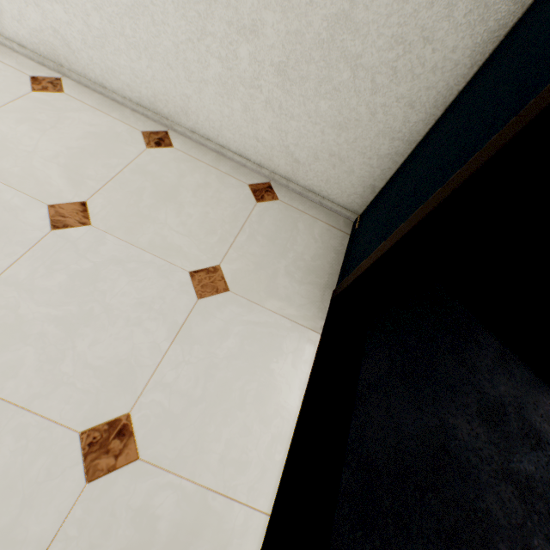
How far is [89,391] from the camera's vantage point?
1034 mm

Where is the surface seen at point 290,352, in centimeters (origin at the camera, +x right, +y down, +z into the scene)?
(8, 37, 132)

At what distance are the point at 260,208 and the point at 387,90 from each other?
87 cm

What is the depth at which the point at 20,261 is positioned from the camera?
3.89 feet

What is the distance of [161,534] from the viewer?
905mm

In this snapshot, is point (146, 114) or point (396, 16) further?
point (146, 114)

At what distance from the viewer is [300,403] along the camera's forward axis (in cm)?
122

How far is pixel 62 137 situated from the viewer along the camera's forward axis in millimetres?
1558

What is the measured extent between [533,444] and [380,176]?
5.42 ft

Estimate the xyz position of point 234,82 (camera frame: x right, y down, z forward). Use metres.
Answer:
(-0.22, -1.03, 1.47)

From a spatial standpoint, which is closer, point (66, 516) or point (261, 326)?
point (66, 516)

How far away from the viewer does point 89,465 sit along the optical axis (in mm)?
936

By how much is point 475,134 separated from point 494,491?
5.08 ft

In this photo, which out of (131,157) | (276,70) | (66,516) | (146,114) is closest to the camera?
(66,516)

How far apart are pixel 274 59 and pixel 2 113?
1529 millimetres

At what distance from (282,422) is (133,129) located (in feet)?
6.22

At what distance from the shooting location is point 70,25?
1.54 meters

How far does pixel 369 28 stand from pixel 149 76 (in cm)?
123

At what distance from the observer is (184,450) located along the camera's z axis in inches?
40.4

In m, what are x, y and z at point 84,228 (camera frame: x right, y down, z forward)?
(-0.93, -0.23, 1.34)

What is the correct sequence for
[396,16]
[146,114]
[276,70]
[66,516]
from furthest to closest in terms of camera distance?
1. [146,114]
2. [276,70]
3. [396,16]
4. [66,516]

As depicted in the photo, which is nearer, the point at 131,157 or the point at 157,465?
the point at 157,465

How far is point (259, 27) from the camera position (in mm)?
1248
